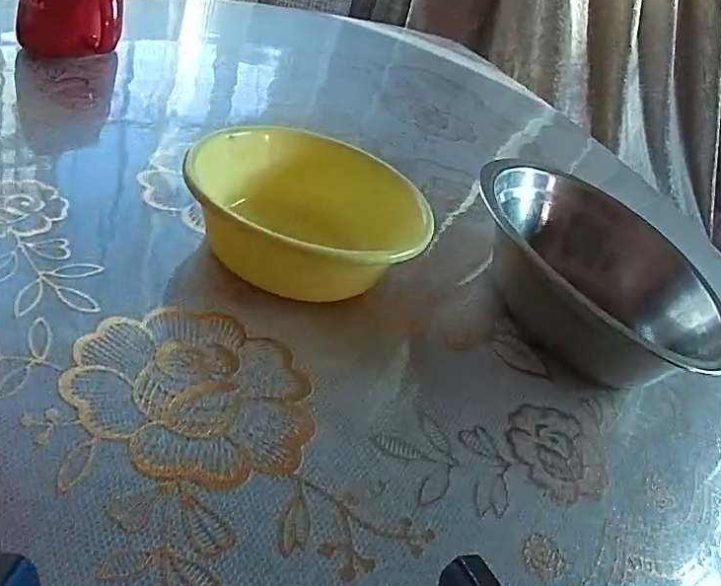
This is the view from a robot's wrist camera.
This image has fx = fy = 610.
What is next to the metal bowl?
A yellow bowl is next to it, on its left.
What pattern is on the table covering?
It has a pattern of flowers and leaves.
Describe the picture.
A yellow bowl and a shiny metal bowl sit on a table with a floral covering, with a red object at the far edge and curtains behind.
Estimate the camera's range to the spot at pixel <687, 33>.
118.9 cm.
